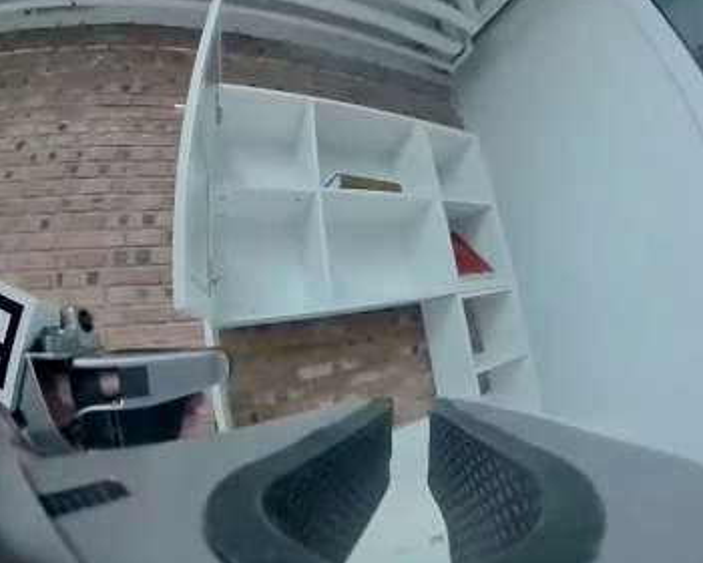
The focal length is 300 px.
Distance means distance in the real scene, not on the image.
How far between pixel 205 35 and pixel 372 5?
1.21 meters

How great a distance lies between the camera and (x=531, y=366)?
969 millimetres

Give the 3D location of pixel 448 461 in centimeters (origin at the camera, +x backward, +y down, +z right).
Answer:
(-9.5, 6.4, 3.2)

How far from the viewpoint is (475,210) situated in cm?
107.8

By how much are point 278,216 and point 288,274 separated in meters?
0.18

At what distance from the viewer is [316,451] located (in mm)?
74

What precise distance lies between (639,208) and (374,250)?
1.00 m

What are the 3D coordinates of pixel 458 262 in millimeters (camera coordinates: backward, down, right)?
(-1036, -66, 382)

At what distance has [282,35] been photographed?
1.23 m

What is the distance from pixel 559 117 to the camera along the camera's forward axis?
997 millimetres

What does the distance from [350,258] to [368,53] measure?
3.928ft

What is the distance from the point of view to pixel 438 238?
96.2 cm

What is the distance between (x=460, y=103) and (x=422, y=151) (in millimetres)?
898

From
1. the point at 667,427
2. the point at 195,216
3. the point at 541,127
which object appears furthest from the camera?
the point at 541,127

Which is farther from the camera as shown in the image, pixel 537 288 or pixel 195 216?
pixel 537 288

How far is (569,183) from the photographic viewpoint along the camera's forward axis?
39.50 inches

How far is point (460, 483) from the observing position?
3.47 inches

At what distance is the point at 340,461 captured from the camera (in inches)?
3.22

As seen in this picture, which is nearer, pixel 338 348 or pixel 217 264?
pixel 217 264

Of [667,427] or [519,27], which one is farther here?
[519,27]

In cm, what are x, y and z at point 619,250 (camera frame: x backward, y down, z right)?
(-83.9, -10.2, 97.1)

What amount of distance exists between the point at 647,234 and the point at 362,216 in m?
1.03

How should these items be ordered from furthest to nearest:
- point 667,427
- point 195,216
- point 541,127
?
point 541,127 > point 667,427 > point 195,216
